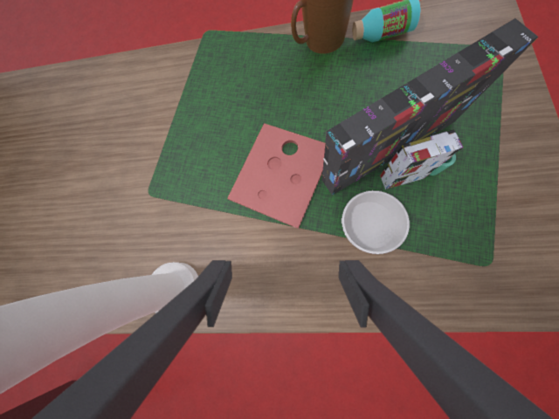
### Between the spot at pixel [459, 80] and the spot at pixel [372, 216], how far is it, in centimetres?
21.2

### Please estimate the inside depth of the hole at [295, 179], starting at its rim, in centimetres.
0.6

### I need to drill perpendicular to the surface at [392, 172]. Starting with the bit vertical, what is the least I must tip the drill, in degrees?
90

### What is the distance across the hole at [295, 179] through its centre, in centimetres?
2.0

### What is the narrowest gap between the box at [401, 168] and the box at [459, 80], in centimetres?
1.4

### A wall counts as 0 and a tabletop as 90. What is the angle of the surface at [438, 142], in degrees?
90

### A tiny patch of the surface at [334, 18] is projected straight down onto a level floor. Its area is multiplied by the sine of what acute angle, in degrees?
3

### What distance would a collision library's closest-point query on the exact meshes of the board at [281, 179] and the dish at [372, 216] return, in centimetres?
6.3

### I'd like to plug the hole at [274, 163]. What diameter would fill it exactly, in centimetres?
2.7

